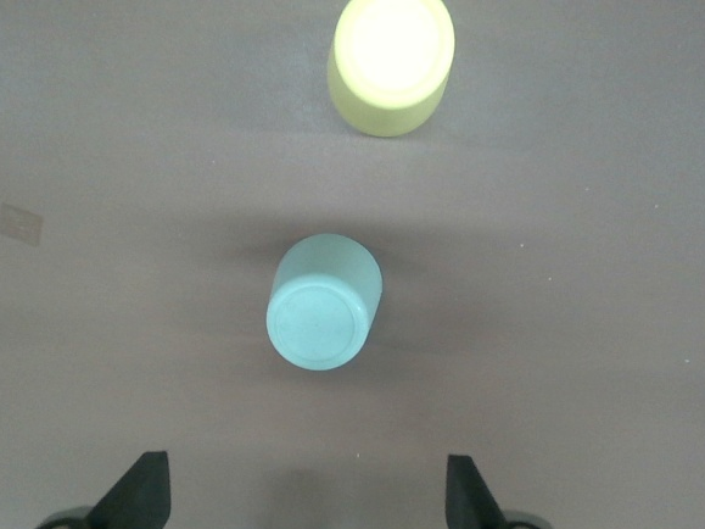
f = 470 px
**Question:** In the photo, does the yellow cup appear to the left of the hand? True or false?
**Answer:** false

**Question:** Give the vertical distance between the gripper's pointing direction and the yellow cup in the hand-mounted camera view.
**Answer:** up 16.8 centimetres

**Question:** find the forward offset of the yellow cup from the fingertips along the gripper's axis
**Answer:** 7.4 centimetres

